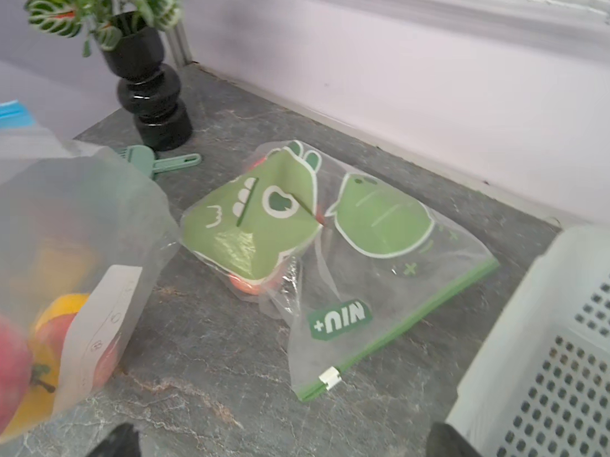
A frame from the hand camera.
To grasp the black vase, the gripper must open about 3.9 inches.
